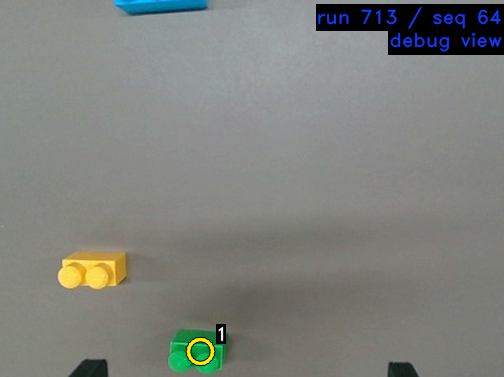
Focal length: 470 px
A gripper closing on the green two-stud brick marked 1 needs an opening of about 2.5 inches.
